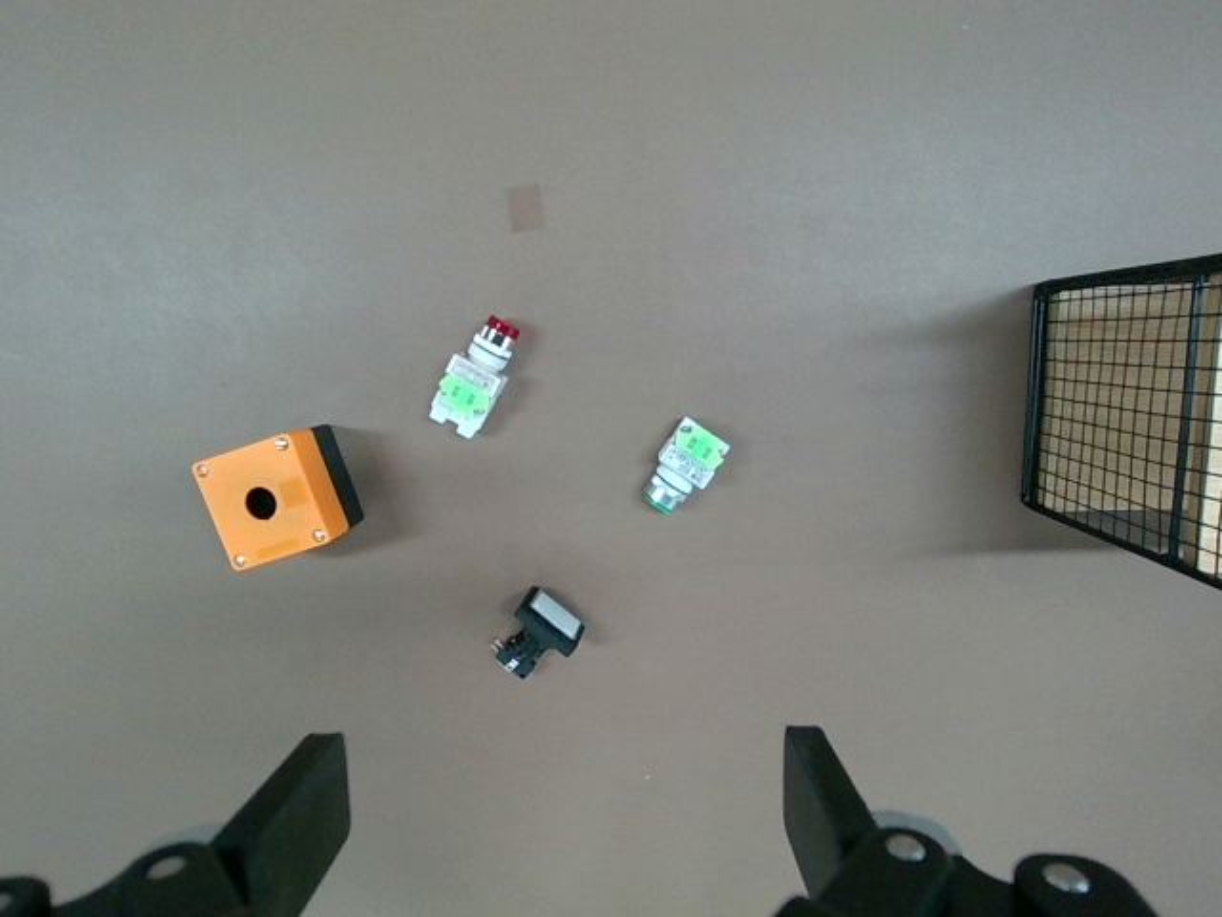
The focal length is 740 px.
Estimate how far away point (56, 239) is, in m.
0.520
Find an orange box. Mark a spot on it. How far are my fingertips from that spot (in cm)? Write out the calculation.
Where the fingertips would meet: at (570, 746), depth ≈ 16.4 cm
Orange box: at (277, 495), depth ≈ 48.2 cm
Forward = object depth − fingertip depth = 48.2 − 16.4 = 31.8 cm
Right of the fingertips ≈ -21.1 cm
Down from the fingertips ≈ -4.3 cm
Straight-line distance = √(forward² + right² + down²) = √(31.8² + (-21.1)² + (-4.3)²) = 38.4 cm
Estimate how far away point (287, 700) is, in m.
0.577
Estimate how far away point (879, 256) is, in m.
0.505
